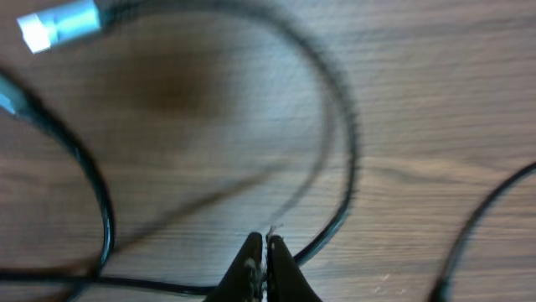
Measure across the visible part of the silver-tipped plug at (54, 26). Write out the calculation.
Real span ~ 3.3 cm
Edges: (24, 36), (99, 13)
Span in the image = sqrt((99 - 24)**2 + (36 - 13)**2) = 78 px
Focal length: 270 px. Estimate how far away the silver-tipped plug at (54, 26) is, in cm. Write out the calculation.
Depth = focal length * real span / span in the image = 270 * 3.3 / 78 = 11.4 cm
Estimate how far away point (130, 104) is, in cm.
12.8
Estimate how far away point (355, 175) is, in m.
0.16
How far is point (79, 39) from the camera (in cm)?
11.7
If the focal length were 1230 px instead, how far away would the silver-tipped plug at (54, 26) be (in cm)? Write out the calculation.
Depth = focal length * real span / span in the image = 1230 * 3.3 / 78 = 52.0 cm
